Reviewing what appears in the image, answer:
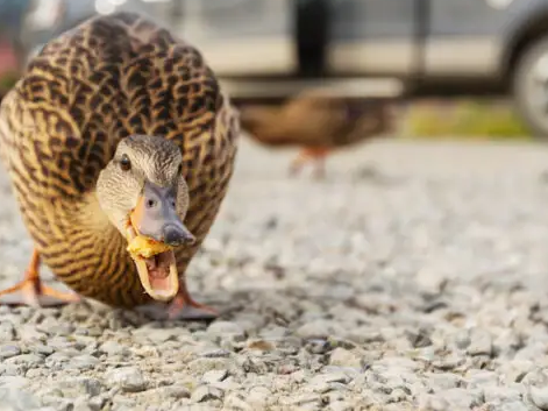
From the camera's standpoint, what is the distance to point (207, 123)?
2851mm

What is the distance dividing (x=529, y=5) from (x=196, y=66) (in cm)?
750

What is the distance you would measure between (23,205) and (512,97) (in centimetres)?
811

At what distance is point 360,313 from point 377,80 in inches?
284

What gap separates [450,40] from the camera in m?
10.2

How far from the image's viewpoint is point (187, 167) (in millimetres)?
2752

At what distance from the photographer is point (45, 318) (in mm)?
3079

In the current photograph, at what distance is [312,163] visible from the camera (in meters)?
8.86

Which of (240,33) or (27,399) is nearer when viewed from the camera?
(27,399)

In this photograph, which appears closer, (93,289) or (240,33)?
(93,289)

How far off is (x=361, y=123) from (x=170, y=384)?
478 cm

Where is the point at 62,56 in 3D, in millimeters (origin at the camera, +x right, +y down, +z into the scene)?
(-557, -392, 2916)

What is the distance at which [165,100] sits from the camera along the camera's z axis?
284cm

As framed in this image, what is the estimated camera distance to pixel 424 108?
13.4 metres

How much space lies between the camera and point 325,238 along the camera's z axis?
16.2ft

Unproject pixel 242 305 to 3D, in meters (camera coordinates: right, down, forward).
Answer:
(-0.10, 0.30, 3.42)

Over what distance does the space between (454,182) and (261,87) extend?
138 inches

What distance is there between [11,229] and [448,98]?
6773 millimetres

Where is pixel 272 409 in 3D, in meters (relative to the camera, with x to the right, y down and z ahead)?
(0.00, 0.43, 2.38)

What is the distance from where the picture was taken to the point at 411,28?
10268 mm

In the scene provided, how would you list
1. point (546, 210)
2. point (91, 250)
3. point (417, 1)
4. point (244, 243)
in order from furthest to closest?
point (417, 1), point (546, 210), point (244, 243), point (91, 250)

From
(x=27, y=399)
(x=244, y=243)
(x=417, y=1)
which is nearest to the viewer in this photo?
(x=27, y=399)

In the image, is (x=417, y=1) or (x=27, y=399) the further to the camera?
(x=417, y=1)
